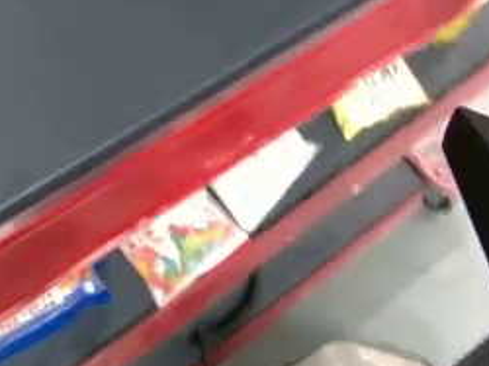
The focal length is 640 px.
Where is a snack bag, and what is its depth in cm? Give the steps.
Location: (178, 245)
Edges: (140, 273), (224, 212)
Apparent size = sqrt((224 - 140)^2 + (273 - 212)^2) = 104 px
Actual size: about 11.5 cm
Distance from the camera = focal length * actual size / apparent size = 640 * 11.5 / 104 = 70.8 cm
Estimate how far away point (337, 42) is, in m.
0.327
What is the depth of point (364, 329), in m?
1.218
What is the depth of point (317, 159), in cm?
77.0
